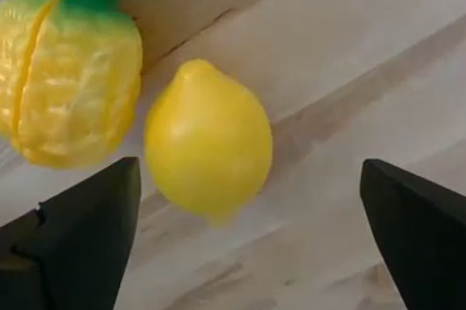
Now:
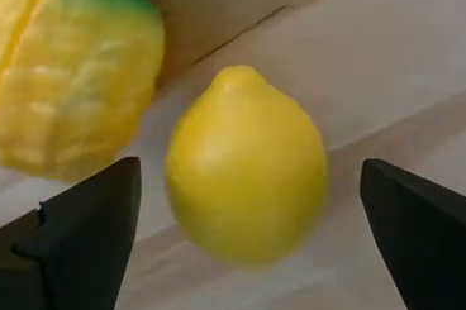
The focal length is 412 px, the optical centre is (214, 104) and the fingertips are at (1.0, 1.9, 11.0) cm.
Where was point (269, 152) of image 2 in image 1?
[222, 126]
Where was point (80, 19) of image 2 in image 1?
[73, 37]
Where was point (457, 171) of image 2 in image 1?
[373, 129]
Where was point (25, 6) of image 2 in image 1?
[31, 34]
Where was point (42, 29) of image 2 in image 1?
[46, 50]
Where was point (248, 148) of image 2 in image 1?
[206, 125]
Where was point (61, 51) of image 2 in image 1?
[64, 64]
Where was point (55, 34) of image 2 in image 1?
[57, 52]
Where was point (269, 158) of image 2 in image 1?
[222, 131]
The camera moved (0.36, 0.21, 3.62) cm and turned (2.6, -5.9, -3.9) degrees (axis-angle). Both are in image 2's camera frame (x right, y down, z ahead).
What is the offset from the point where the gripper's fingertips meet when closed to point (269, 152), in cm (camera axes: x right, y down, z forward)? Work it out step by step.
In image 1: (222, 126)
Lens distortion: small
Without the rotation = (222, 126) rotated by (-2.6, 5.9, 3.9) degrees = (263, 147)
Shift in x = 263 − 269 = -6 px, too small to triangulate
Depth ≈ 11.4 cm
Right of the camera = (x − centre x) × depth ÷ focal length = (269 − 214) × 11.4 ÷ 412 = 1.5 cm
Down from the camera = (y − centre y) × depth ÷ focal length = (152 − 104) × 11.4 ÷ 412 = 1.3 cm
From the fingertips = (right, down, depth) − fingertips = (1.5, 1.3, 11.4) − (1.0, 1.9, 11.0) = (0.5, -0.6, 0.4) cm
Between the fingers? maybe
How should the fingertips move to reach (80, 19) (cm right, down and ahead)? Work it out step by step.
In image 1: (73, 37)
Lens distortion: small
Without the rotation = (73, 37) rotated by (-2.6, 5.9, 3.9) degrees = (124, 50)
Shift in x = 124 − 80 = 44 px
Pixels from centre = 124 − 214 = -90 px
Depth = (focal length × move right − pixels from centre × move ahead) ÷ shift = (412 × 0.36 − (-90) × 3.62) ÷ 44 = (148.32 − (-325.8)) ÷ 44 = 474.12 ÷ 44 = 10.8 cm
Right of the camera = (x − centre x) × depth ÷ focal length = (80 − 214) × 10.8 ÷ 412 = -3.5 cm
Down from the camera = (y − centre y) × depth ÷ focal length = (19 − 104) × 10.8 ÷ 412 = -2.2 cm
From the fingertips = (right, down, depth) − fingertips = (-3.5, -2.2, 10.8) − (1.0, 1.9, 11.0) = (-4.5, -4.1, -0.2) cm
Between the fingers? no
